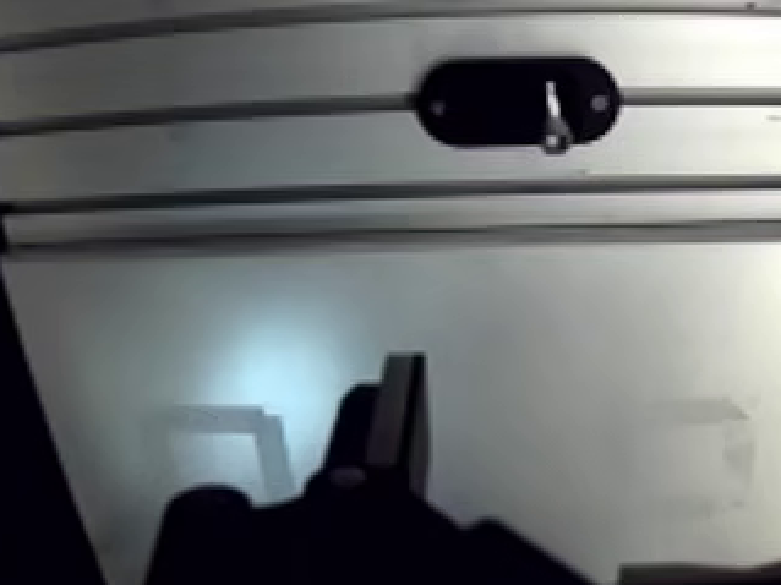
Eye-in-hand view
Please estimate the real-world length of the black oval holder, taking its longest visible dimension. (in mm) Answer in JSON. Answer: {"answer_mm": 107}
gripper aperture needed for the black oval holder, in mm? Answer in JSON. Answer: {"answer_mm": 45}
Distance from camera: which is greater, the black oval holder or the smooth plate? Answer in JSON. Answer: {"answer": "smooth plate"}
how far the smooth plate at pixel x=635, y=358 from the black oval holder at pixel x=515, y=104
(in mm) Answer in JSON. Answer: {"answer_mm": 174}
